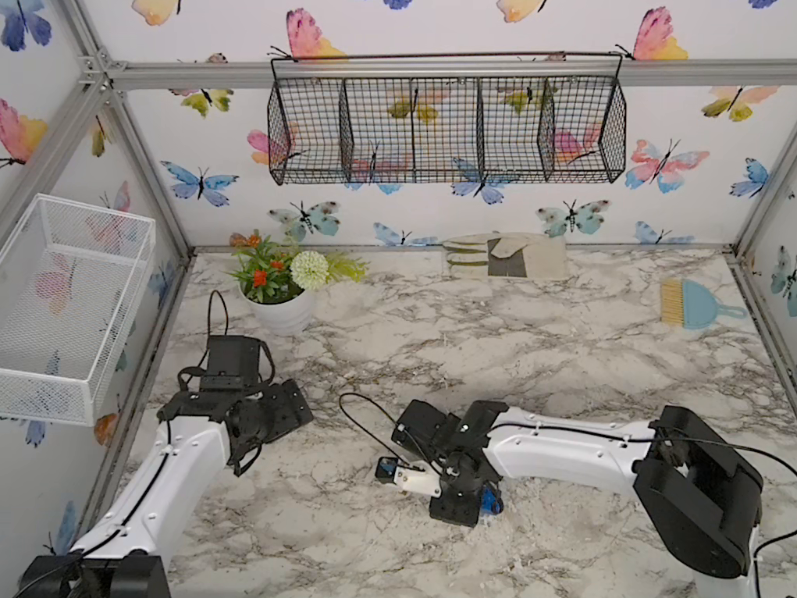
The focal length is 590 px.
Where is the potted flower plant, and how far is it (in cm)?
(277, 282), 98.6 cm
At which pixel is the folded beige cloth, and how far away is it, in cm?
(517, 255), 122.3 cm
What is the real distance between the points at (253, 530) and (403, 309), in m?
0.47
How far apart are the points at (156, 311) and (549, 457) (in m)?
0.93
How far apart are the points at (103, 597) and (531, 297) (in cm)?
86.9
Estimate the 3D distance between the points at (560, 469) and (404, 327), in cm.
57.5
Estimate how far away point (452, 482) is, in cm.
73.9
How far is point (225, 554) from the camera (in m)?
0.85
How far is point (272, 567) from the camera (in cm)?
84.0
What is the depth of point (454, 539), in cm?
86.2
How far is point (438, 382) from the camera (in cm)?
103.1
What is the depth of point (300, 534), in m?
0.87
